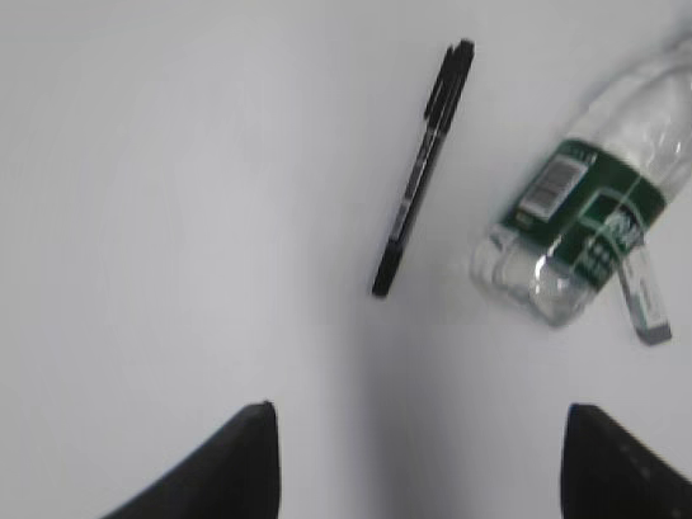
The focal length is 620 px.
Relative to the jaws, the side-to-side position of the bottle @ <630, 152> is 94mm to the right.
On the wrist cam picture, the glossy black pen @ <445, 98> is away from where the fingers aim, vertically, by 48mm up.
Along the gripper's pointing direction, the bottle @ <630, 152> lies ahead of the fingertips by 174mm.
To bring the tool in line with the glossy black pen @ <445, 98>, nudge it right.
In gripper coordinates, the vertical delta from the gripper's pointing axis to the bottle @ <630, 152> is 28mm up.
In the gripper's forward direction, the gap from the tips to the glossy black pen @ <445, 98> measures 218mm.
